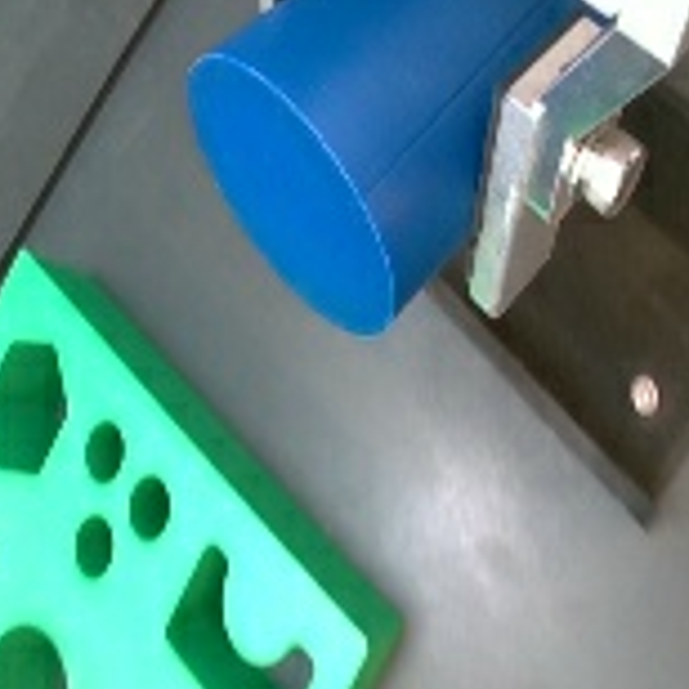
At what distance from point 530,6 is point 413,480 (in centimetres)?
21.1

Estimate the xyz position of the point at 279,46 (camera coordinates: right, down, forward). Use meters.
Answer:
(-0.011, -0.039, 0.121)

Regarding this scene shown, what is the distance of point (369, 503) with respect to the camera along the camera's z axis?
1.077 ft

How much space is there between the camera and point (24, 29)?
383 millimetres

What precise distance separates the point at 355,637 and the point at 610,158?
7.93 inches

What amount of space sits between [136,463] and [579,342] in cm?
19.8

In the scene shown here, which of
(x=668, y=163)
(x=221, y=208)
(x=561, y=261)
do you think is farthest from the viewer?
(x=221, y=208)

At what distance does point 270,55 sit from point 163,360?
0.267 meters

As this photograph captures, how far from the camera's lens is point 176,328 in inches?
14.80

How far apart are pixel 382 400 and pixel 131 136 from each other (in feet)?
0.629

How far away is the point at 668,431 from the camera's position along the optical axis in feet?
0.917

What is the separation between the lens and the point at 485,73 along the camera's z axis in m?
0.126

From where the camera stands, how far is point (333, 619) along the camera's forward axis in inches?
10.89

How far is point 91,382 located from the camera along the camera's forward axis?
330mm

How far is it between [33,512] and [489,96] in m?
0.286

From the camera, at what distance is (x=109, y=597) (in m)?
0.313

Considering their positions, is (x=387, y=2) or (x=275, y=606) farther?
(x=275, y=606)

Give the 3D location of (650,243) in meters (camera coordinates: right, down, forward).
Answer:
(0.128, -0.032, 0.290)

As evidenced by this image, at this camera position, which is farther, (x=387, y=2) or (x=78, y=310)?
(x=78, y=310)

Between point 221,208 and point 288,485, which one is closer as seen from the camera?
point 288,485

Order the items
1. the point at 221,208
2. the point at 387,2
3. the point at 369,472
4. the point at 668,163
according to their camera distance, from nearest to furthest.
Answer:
the point at 387,2
the point at 668,163
the point at 369,472
the point at 221,208

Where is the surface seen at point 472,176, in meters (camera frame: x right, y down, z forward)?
(0.023, -0.023, 0.126)

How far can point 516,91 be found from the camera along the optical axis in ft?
0.347
